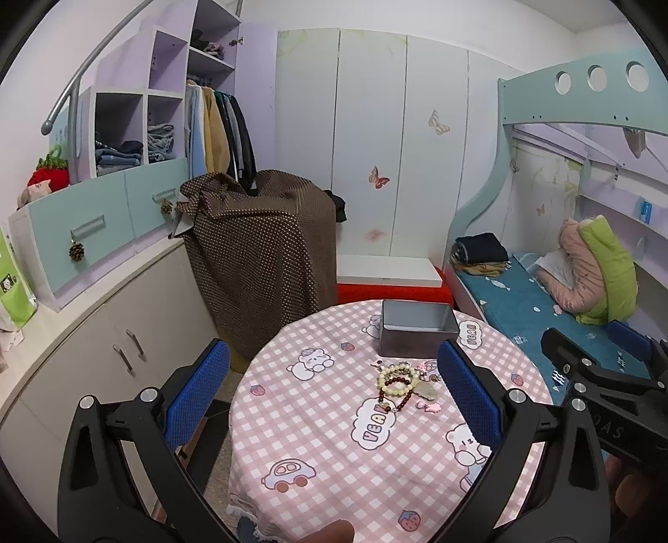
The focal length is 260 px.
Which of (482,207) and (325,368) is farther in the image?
(482,207)

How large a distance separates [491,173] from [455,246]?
1.796ft

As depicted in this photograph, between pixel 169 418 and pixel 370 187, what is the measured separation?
60.30 inches

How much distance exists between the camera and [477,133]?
4.058ft

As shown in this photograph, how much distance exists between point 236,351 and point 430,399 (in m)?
1.023

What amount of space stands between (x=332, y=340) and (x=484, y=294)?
1007 millimetres

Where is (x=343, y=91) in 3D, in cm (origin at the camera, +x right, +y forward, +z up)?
(5.0, 121.7, 101.7)

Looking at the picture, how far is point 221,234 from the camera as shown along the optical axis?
854mm

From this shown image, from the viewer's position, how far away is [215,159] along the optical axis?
98.4 cm

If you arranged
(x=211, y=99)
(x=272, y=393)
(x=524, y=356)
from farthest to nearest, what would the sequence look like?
(x=211, y=99) → (x=524, y=356) → (x=272, y=393)

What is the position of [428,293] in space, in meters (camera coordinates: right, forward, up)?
(0.524, 1.356, -0.137)

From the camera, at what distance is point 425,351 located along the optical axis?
43.2 cm

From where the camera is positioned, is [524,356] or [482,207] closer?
[524,356]

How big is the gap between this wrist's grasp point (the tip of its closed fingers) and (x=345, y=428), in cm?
27.0

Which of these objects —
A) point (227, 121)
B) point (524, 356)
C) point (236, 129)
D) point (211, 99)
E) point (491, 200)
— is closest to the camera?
point (524, 356)

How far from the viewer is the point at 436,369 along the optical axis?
1.360 feet

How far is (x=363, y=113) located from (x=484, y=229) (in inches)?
42.23

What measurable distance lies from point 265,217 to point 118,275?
20.51 inches

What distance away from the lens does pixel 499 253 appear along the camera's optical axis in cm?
128.7

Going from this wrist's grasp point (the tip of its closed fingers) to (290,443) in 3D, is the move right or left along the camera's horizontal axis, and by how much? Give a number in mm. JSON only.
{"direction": "left", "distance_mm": 60}

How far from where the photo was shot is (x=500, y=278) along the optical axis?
128.8 centimetres

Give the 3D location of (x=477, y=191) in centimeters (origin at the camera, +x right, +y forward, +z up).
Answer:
(91.0, 139.8, 49.1)

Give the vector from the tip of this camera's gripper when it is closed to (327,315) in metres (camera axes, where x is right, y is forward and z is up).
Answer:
(-0.017, 0.435, -0.069)

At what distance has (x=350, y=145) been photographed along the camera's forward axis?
4.483 ft

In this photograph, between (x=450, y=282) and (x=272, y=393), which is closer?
(x=272, y=393)

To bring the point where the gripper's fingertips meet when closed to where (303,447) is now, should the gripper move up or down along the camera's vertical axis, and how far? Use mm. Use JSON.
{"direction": "down", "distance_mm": 208}

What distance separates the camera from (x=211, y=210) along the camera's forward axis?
2.762 feet
